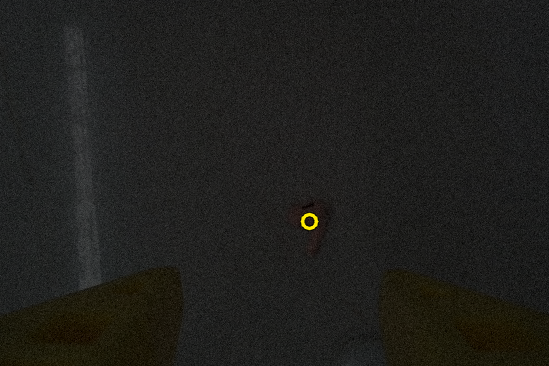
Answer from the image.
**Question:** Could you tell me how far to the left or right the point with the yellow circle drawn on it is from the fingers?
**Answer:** Right: 0.016 meters.

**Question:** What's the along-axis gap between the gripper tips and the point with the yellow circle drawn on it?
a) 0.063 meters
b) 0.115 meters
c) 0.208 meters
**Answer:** b) 0.115 meters

